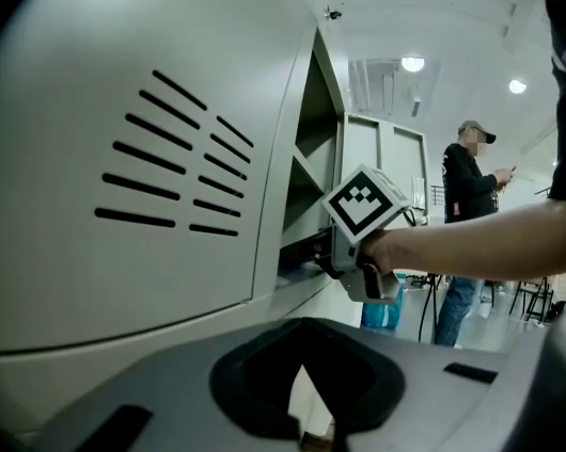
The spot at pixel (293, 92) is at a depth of 13.3 cm.
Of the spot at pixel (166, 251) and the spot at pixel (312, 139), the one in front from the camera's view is the spot at pixel (166, 251).
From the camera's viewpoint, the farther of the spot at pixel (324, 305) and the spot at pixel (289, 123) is the spot at pixel (324, 305).
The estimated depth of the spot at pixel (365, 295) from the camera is 17.2 cm.
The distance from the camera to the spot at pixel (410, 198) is 34.6 cm.
